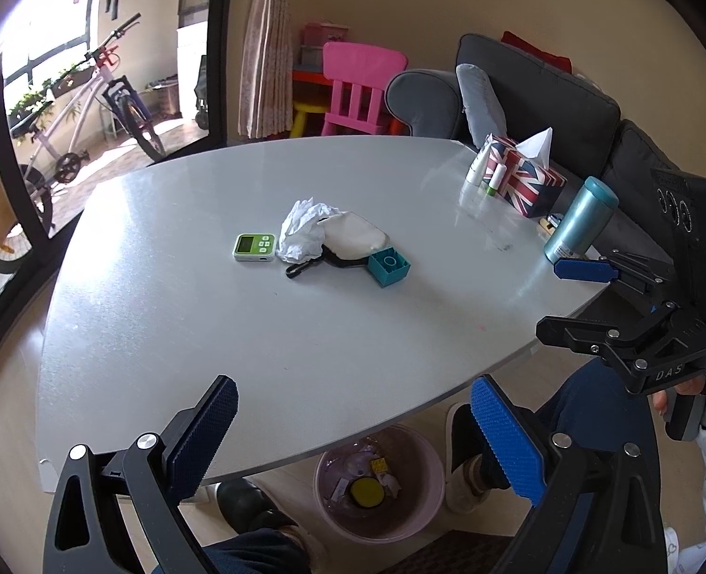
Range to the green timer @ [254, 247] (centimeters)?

Roughly 30.2 centimeters

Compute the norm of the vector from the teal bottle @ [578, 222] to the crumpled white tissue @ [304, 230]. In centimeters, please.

Roughly 39.1 centimeters

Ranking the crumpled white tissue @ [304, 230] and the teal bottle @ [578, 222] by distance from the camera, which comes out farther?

The teal bottle

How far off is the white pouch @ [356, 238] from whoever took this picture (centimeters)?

Roughly 32.1 centimeters

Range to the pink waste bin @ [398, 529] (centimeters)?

Roughly 34.5 centimeters

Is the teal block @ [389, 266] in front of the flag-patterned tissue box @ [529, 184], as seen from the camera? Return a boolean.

True

